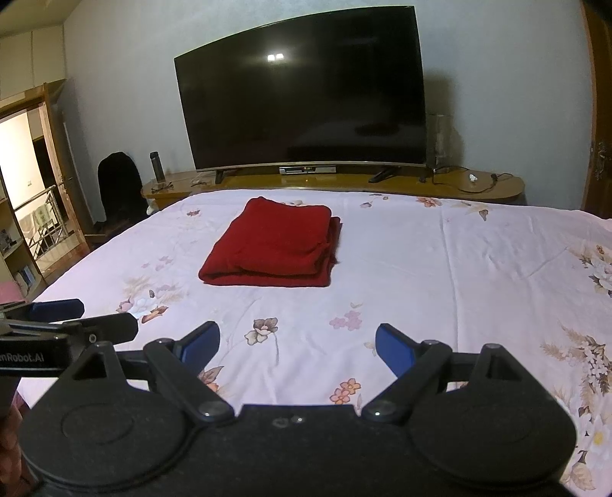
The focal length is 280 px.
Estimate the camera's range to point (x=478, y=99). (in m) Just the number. 0.928
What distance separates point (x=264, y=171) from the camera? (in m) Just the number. 1.330
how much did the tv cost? can't tell from a photo
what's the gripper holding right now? nothing, it's empty
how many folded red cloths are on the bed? there's one folded red cloth on the bed.
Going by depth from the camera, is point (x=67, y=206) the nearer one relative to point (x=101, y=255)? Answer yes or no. No.
